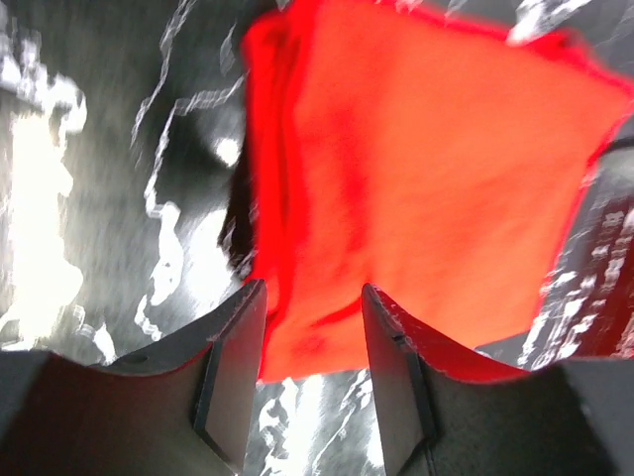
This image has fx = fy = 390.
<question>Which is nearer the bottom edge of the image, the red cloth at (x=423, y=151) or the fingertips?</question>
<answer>The fingertips.</answer>
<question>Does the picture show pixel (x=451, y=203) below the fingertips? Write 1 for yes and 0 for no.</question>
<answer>0.</answer>
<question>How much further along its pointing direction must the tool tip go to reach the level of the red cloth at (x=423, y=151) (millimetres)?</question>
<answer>86 millimeters.</answer>
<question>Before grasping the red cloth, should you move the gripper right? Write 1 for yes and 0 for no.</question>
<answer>1</answer>
